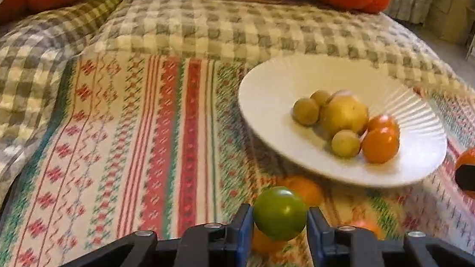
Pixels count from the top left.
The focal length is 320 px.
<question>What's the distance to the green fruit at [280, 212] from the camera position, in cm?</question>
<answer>14.4 cm.</answer>
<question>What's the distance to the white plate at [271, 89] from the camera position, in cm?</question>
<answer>33.3 cm.</answer>
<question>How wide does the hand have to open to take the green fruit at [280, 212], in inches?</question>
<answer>1.0 in.</answer>
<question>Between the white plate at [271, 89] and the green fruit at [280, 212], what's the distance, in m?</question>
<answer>0.208 m.</answer>
